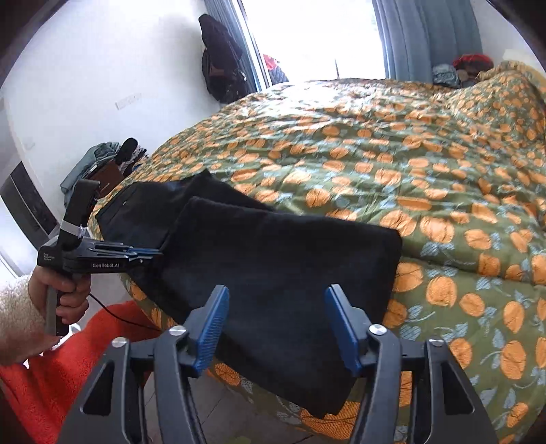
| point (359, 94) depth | 79.6 cm |
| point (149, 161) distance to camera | 80.2 cm |
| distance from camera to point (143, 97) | 149.3 cm |
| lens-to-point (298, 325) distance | 15.3 cm |
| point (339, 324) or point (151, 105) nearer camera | point (339, 324) |
